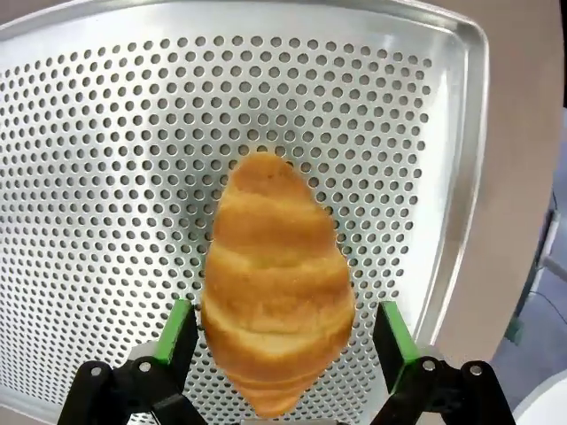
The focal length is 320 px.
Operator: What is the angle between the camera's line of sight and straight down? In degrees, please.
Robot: 19
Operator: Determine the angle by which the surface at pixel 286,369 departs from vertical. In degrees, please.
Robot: 81
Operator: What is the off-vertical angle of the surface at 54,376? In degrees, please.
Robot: 90
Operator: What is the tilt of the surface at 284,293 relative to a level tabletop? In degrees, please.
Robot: 19
